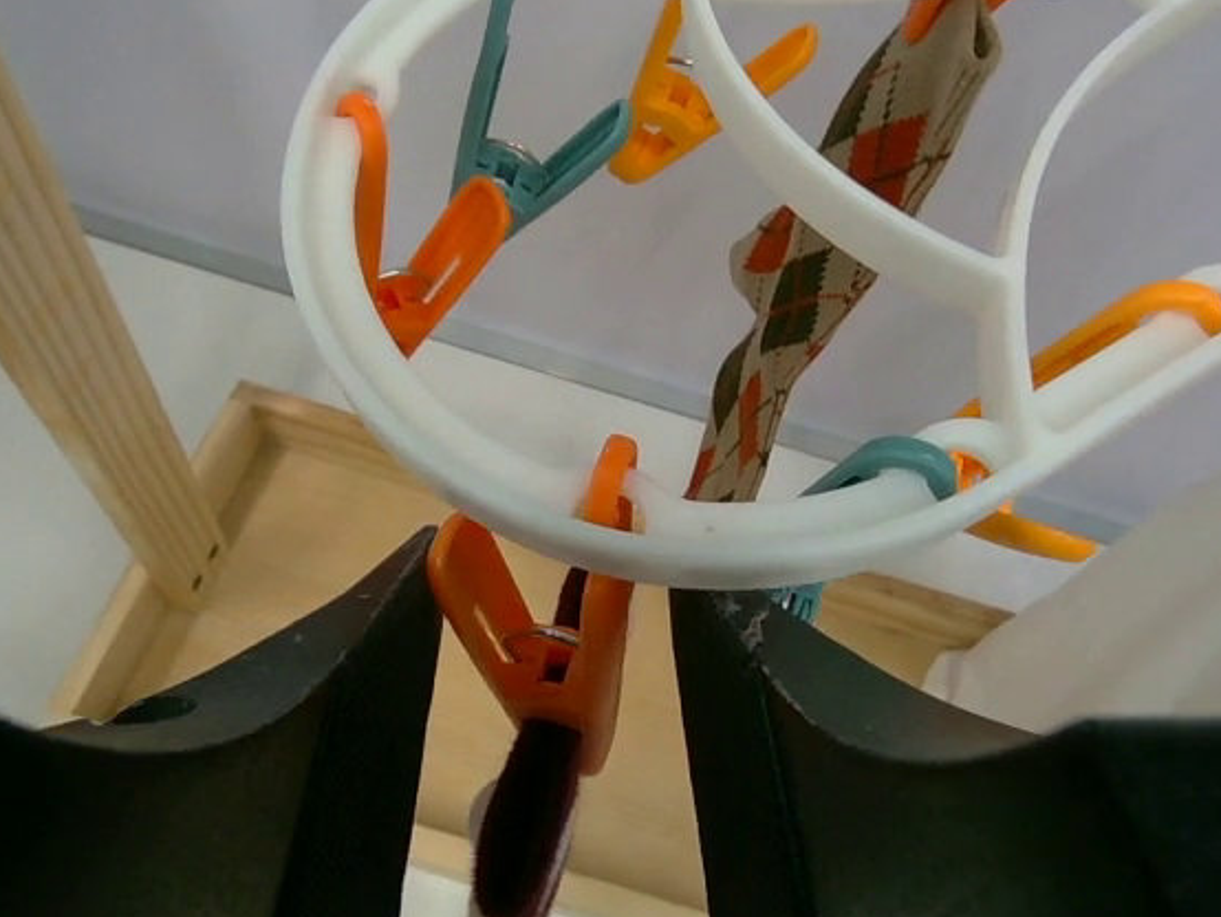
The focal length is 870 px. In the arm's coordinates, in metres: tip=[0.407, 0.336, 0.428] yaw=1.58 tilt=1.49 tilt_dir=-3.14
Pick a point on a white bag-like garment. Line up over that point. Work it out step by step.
White bag-like garment: pixel (1164, 627)
Going straight down, the gripper lands at: (468, 865)
Error right in the picture: about 0.309 m
Error up in the picture: about 0.084 m
Picture right, in the arm's axes = (cos(yaw), sin(yaw)) = (cos(1.58), sin(1.58)) = (-0.009, 1.000)
Picture up, in the arm's axes = (-sin(yaw), cos(yaw)) = (-1.000, -0.009)
Move = error right * picture right + error up * picture up = 0.309 * (-0.009, 1.000) + 0.084 * (-1.000, -0.009) = (-0.087, 0.308) m
Target = tip + move = (0.407, 0.336) + (-0.087, 0.308) = (0.320, 0.644) m
Length of the move = sqrt((-0.087)^2 + 0.308^2) = 0.320 m
Lined up before moving (within 0.02 m)? 0.320 >= 0.02, so no
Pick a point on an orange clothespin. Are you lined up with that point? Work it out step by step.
Orange clothespin: pixel (459, 239)
Going straight down, the gripper lands at: (468, 865)
Error right in the picture: about -0.021 m
Error up in the picture: about 0.044 m
Picture right, in the arm's axes = (cos(yaw), sin(yaw)) = (cos(1.58), sin(1.58)) = (-0.009, 1.000)
Picture up, in the arm's axes = (-sin(yaw), cos(yaw)) = (-1.000, -0.009)
Move = error right * picture right + error up * picture up = -0.021 * (-0.009, 1.000) + 0.044 * (-1.000, -0.009) = (-0.044, -0.021) m
Target = tip + move = (0.407, 0.336) + (-0.044, -0.021) = (0.363, 0.315) m
Length of the move = sqrt((-0.044)^2 + (-0.021)^2) = 0.049 m
Lined up (within 0.02 m)? 0.049 >= 0.02, so no
